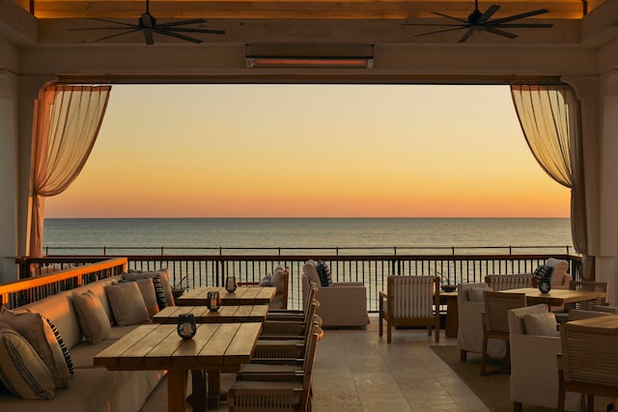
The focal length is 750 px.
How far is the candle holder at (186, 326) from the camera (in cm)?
460.2
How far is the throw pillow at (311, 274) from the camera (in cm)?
964.1
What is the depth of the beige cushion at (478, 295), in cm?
785.9
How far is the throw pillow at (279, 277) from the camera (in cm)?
885.2
